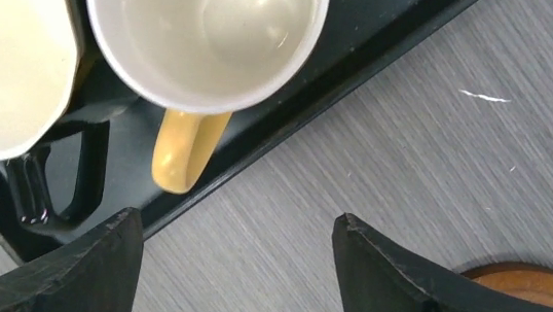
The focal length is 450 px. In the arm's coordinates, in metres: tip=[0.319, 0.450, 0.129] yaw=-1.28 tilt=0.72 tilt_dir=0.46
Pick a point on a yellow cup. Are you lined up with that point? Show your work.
Yellow cup: at (185, 53)
Where the gripper would land, going straight down: (266, 167)
Offset right in the image: about -0.023 m
Offset up in the image: about 0.058 m
Image right, in the arm's axes = (cos(yaw), sin(yaw)) = (cos(-1.28), sin(-1.28)) = (0.287, -0.958)
Image up, in the arm's axes = (-sin(yaw), cos(yaw)) = (0.958, 0.287)
Move = offset right * image right + offset up * image up = -0.023 * (0.287, -0.958) + 0.058 * (0.958, 0.287) = (0.049, 0.039) m
New position = tip + move = (0.319, 0.450) + (0.049, 0.039) = (0.368, 0.489) m
Distance to move = sqrt(0.049^2 + 0.039^2) = 0.063 m
Lined up (within 0.02 m)? 0.063 >= 0.02, so no
